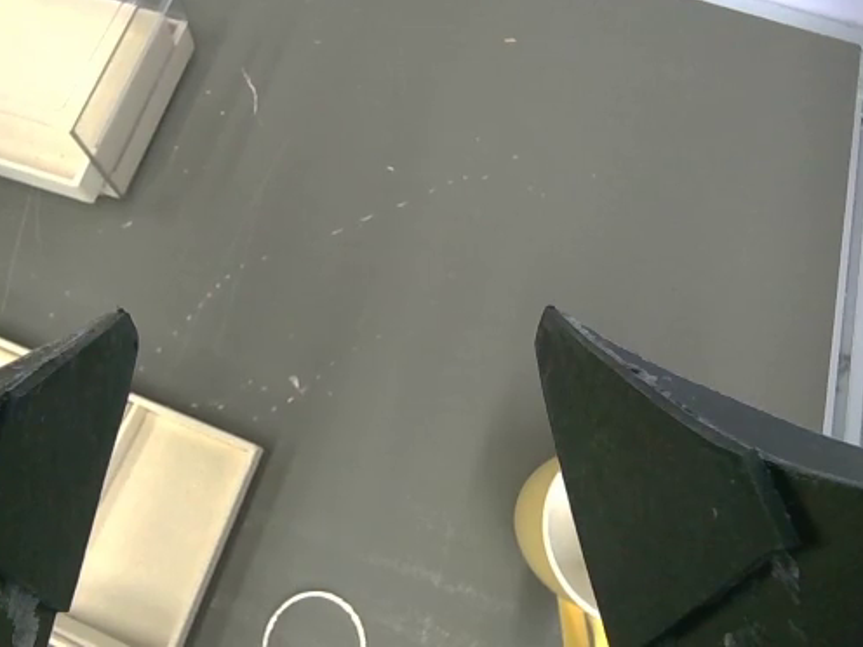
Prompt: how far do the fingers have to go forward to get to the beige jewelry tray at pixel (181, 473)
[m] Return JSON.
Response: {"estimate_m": 0.073}

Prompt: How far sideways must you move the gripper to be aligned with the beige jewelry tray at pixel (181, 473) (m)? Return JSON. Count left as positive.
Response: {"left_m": 0.099}

